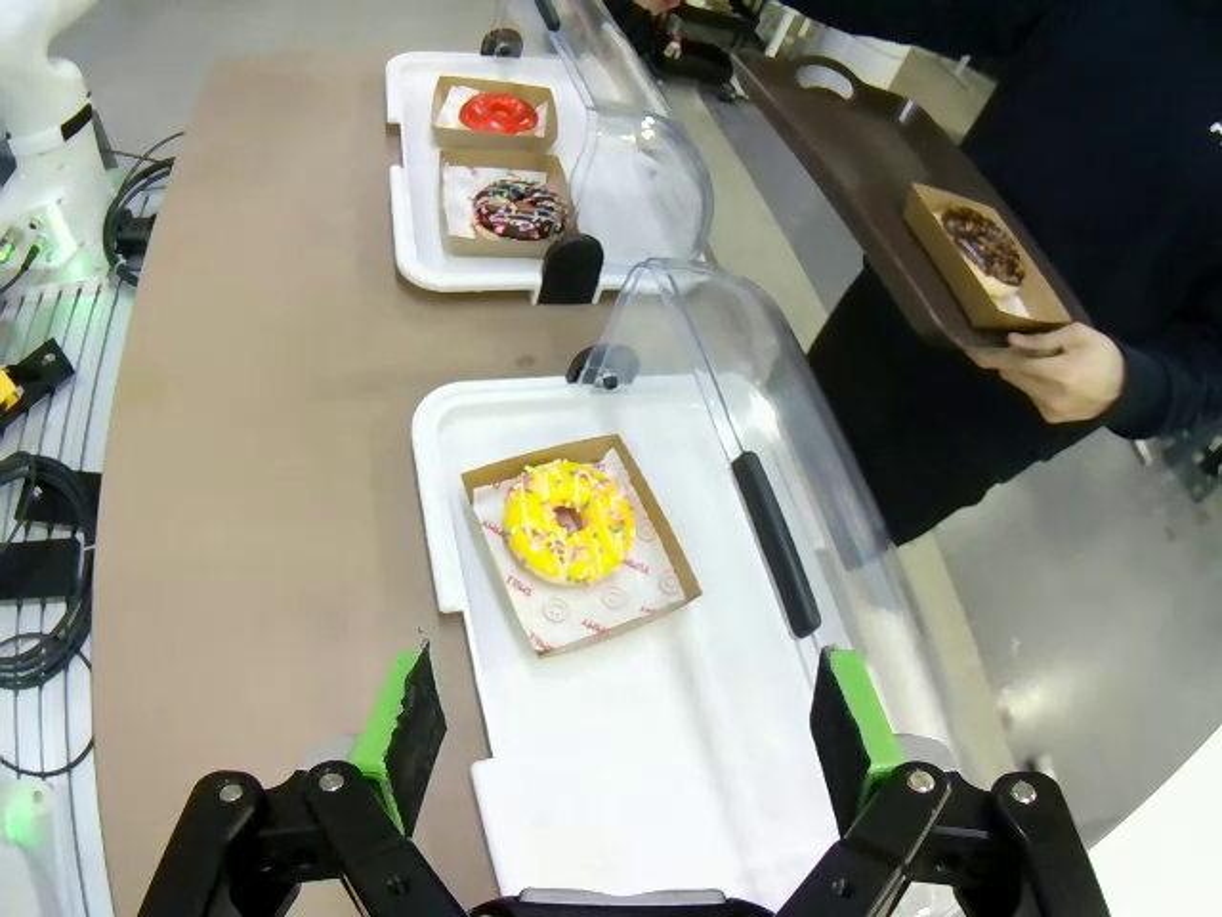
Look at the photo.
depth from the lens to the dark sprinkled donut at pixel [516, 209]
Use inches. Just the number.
24

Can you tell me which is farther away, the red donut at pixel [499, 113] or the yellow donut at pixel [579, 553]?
red donut

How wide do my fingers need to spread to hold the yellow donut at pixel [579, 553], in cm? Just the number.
9

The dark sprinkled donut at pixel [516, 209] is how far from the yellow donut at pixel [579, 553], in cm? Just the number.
35

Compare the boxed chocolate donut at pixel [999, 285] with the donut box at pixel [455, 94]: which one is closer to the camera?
boxed chocolate donut

